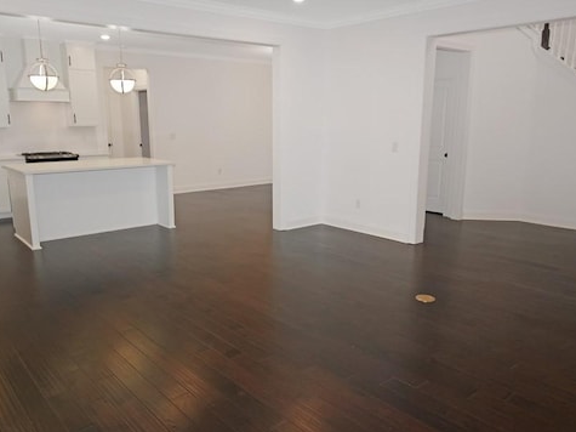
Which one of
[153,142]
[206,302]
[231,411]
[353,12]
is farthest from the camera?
[153,142]

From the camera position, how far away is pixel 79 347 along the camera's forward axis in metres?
3.03

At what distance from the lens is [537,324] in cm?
351

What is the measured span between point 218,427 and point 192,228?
446 centimetres

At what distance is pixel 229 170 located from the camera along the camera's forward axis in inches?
419

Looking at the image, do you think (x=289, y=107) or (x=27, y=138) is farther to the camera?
(x=27, y=138)

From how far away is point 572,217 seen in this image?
673cm

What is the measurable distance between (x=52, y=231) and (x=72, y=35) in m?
3.36

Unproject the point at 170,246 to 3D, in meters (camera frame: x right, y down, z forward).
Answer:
(-1.39, 0.36, 5.54)

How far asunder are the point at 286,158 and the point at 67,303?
11.3 ft

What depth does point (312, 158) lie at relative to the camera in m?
6.63

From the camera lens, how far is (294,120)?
6334mm

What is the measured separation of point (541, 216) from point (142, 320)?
19.4 feet

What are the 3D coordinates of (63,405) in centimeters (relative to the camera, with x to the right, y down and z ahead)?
(-117, 99, 240)

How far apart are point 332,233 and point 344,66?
2176 millimetres

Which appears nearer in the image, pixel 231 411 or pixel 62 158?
pixel 231 411

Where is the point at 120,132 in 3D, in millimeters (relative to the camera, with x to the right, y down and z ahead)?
(-3629, -1796, 10223)

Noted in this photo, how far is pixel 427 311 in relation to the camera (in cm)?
371

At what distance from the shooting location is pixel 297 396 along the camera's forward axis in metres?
2.53

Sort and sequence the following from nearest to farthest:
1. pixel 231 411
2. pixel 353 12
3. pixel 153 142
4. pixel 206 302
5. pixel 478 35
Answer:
pixel 231 411 < pixel 206 302 < pixel 353 12 < pixel 478 35 < pixel 153 142

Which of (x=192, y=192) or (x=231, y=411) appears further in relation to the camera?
(x=192, y=192)

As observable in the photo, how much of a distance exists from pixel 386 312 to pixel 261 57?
25.9 ft

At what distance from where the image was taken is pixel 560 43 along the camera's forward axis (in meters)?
6.65
